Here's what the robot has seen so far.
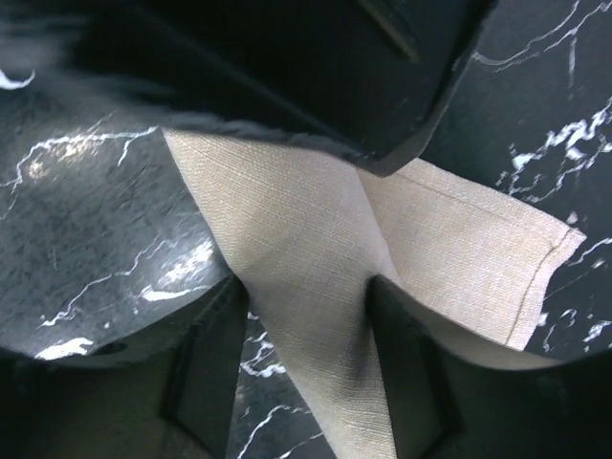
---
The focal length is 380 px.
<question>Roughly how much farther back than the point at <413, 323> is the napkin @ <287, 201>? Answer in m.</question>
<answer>0.035 m</answer>
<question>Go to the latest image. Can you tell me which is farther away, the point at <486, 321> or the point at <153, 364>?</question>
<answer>The point at <486, 321></answer>
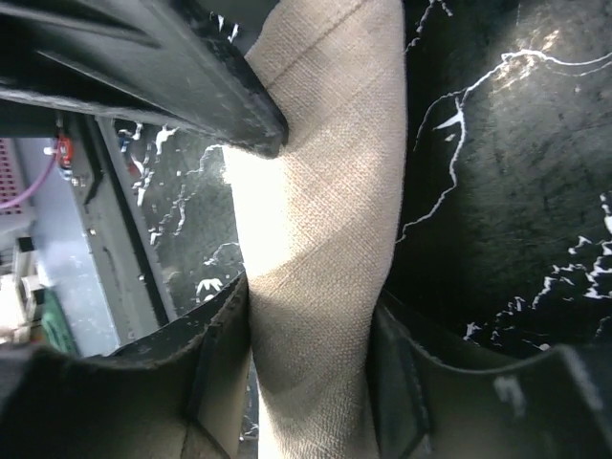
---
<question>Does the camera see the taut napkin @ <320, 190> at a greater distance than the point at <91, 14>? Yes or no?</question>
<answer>Yes</answer>
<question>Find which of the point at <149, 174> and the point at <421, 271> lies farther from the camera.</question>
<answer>The point at <149, 174></answer>
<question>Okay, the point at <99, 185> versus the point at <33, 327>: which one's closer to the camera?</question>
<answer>The point at <99, 185></answer>
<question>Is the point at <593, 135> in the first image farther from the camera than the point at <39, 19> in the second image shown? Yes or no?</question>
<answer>Yes</answer>
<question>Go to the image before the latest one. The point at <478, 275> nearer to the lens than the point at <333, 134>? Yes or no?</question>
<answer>No</answer>
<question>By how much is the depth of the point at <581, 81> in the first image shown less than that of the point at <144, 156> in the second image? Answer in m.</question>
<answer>0.134 m</answer>
